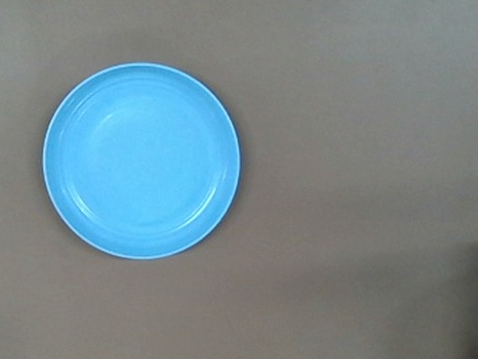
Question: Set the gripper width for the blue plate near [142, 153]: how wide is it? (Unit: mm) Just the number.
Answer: 201

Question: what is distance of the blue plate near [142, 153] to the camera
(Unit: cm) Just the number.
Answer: 54.6

